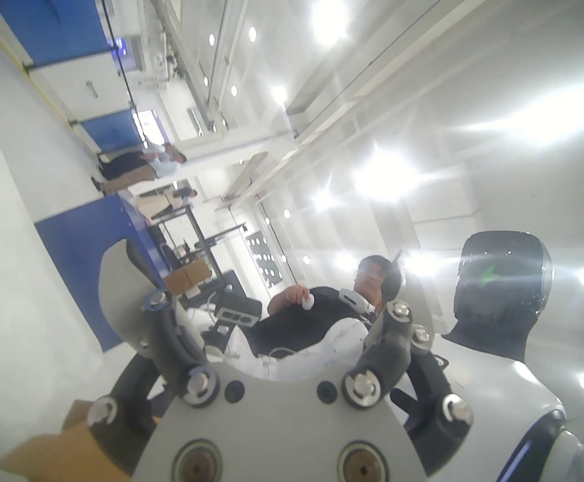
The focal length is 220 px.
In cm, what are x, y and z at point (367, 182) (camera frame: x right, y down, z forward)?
(218.6, -151.2, 563.5)

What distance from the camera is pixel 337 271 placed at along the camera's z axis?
288.98 inches

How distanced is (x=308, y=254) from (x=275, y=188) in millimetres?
2736

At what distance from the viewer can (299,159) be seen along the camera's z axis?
23.222 feet

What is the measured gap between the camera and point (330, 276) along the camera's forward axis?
296.84 inches

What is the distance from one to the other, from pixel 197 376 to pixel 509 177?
518.0 cm

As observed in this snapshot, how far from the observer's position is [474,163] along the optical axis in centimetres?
370.5

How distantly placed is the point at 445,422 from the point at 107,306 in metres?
0.119

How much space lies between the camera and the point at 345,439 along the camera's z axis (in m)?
0.050

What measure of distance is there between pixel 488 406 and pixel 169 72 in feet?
25.427

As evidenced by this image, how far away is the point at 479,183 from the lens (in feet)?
12.475

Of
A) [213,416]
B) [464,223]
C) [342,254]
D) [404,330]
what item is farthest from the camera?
[342,254]

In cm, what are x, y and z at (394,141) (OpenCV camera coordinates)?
(241.7, -214.9, 466.3)

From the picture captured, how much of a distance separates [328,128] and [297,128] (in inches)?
38.19

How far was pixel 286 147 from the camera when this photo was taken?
6.434 meters

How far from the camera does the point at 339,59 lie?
14.020 feet

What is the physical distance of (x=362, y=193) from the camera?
19.290 feet

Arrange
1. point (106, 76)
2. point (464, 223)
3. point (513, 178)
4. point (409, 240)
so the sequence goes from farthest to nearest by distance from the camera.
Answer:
point (409, 240) → point (464, 223) → point (513, 178) → point (106, 76)

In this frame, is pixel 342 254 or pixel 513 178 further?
pixel 342 254

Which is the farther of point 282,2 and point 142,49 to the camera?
point 142,49

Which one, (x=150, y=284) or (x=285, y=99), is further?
(x=285, y=99)

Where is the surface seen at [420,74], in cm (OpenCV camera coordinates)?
(243.9, -295.0, 367.2)

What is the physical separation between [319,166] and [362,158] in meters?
1.466
